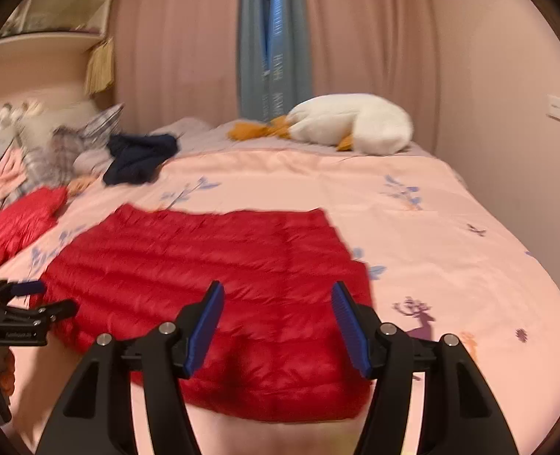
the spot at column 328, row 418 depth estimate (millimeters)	106
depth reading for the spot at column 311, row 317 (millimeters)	161
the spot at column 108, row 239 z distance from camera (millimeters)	236
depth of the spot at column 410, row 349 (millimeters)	60
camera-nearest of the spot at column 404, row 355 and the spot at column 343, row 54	spot at column 404, row 355
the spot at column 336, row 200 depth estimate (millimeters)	503
